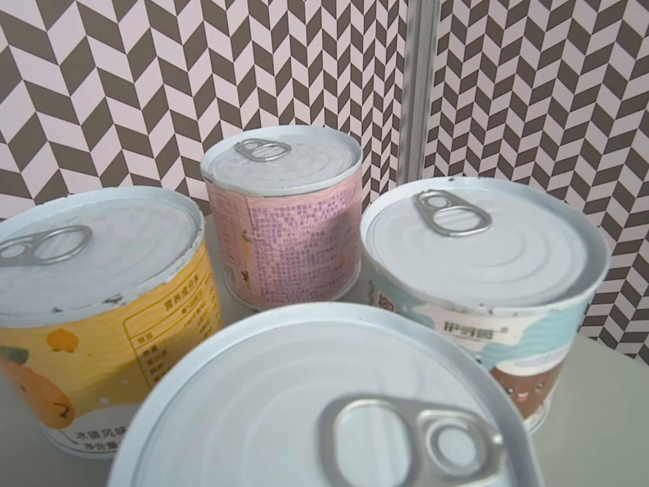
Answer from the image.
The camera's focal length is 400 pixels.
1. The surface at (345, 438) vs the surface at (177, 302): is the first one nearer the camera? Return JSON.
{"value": true}
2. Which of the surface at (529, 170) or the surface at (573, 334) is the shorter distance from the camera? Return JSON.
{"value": "surface at (573, 334)"}
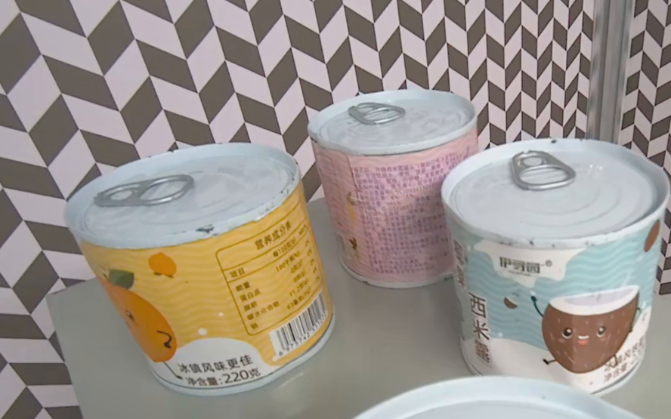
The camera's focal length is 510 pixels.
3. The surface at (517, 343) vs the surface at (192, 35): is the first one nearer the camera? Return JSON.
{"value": true}
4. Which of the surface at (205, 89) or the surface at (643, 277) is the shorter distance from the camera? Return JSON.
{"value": "surface at (643, 277)"}
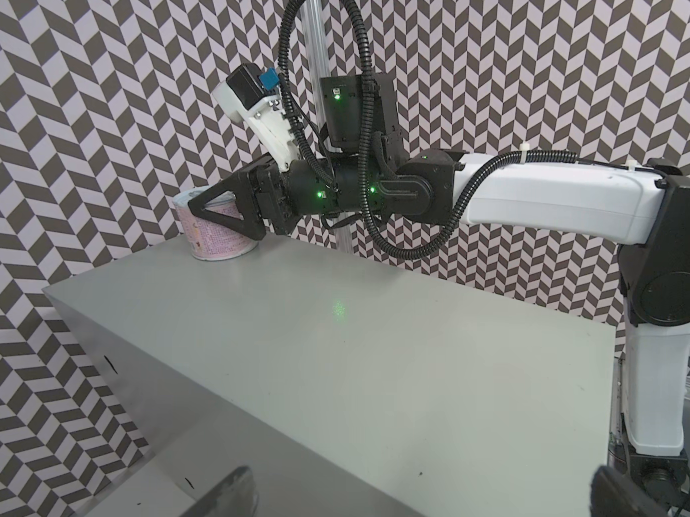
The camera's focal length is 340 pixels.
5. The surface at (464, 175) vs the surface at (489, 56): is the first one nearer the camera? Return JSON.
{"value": true}
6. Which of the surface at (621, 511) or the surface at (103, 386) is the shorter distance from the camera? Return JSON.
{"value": "surface at (621, 511)"}
